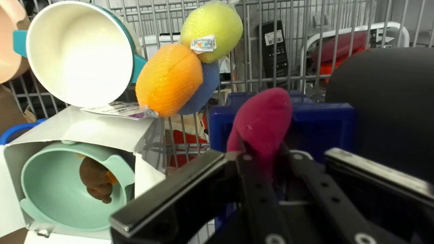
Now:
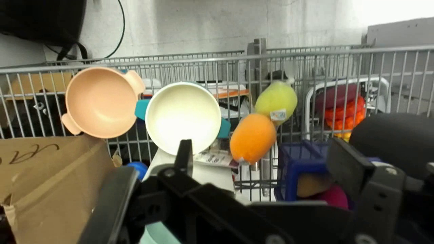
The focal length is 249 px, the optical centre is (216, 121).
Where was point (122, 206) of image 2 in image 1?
on the gripper
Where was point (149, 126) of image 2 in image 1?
[37, 68]
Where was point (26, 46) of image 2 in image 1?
out of view
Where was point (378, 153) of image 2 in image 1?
[354, 100]
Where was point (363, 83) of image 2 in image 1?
[374, 31]
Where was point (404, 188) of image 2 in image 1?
on the gripper
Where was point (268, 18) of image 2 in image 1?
out of view
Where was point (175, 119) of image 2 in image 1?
[78, 59]
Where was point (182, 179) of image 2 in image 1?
on the gripper
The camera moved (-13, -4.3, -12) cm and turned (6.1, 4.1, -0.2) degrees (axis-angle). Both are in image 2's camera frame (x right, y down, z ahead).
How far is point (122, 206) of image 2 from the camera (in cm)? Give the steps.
Same point in image 1: it moves with the camera, so can't triangulate
Depth ≈ 9.3 cm
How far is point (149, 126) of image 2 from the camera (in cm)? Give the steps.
Same point in image 1: (37, 68)
Lens distortion: small
Corrected for the turn = (37, 68) rotated by (-6.1, -4.1, 0.2) degrees = (12, 92)
Parallax in x = 12 - 149 = -137 px
Pixels from centre = 12 - 216 = -204 px
Depth = (focal length * move right - pixels from centre * move ahead) / parallax = (249 * (-13) - (-204) * (-12)) / (-137) = (-3237 - 2448) / (-137) = -5685 / (-137) = 41.5 cm
